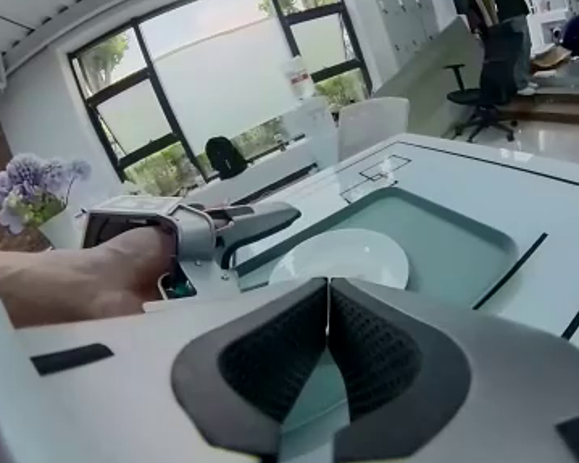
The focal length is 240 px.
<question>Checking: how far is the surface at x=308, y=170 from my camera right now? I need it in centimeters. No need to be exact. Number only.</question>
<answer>295</answer>
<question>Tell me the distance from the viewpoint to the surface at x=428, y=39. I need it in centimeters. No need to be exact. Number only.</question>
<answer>205</answer>
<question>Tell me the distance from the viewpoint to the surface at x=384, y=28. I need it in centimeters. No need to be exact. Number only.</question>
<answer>194</answer>
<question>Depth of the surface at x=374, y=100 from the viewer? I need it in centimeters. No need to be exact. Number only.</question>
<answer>79</answer>
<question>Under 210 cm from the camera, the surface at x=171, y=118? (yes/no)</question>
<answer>no</answer>
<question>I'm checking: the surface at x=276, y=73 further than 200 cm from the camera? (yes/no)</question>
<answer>yes</answer>
